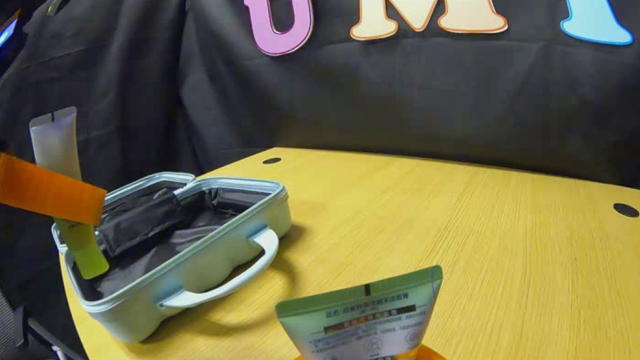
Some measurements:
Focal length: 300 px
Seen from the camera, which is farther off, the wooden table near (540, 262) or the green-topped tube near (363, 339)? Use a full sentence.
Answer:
From the camera's viewpoint, the farther of the wooden table near (540, 262) and the green-topped tube near (363, 339) is the wooden table.
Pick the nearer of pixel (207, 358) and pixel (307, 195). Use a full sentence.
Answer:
In the comparison between pixel (207, 358) and pixel (307, 195), the closer to the camera is pixel (207, 358).
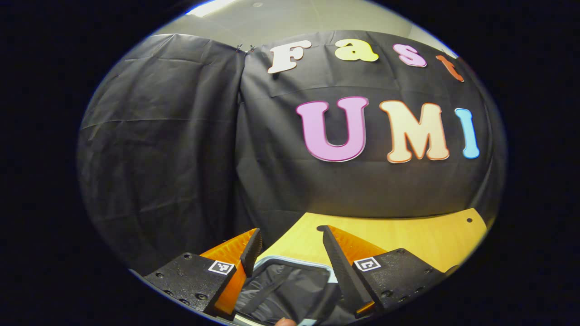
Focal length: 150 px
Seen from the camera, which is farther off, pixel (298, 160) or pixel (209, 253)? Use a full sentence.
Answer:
From the camera's viewpoint, the farther of pixel (298, 160) and pixel (209, 253) is pixel (298, 160).
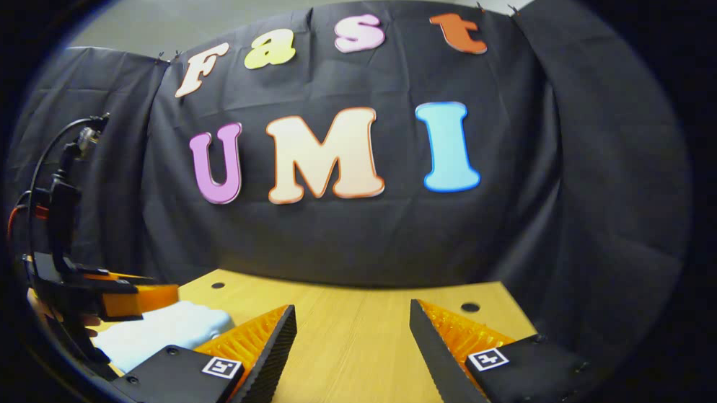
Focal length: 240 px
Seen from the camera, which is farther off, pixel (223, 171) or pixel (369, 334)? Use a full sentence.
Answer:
From the camera's viewpoint, the farther of pixel (223, 171) and pixel (369, 334) is pixel (223, 171).
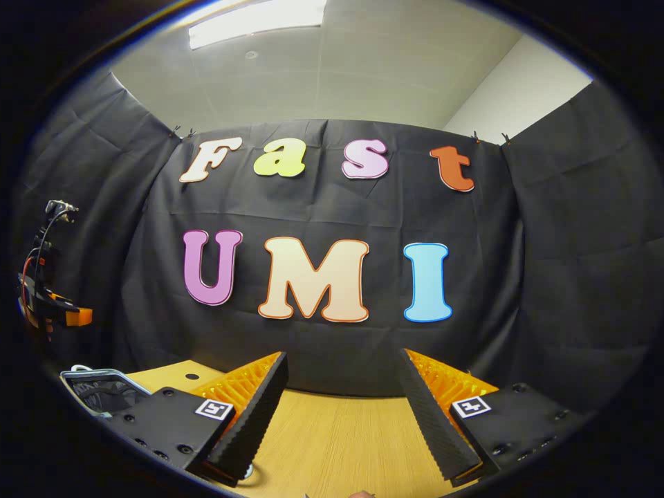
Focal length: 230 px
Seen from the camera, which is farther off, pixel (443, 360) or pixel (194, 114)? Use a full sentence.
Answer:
From the camera's viewpoint, the farther of pixel (443, 360) and pixel (194, 114) is pixel (194, 114).
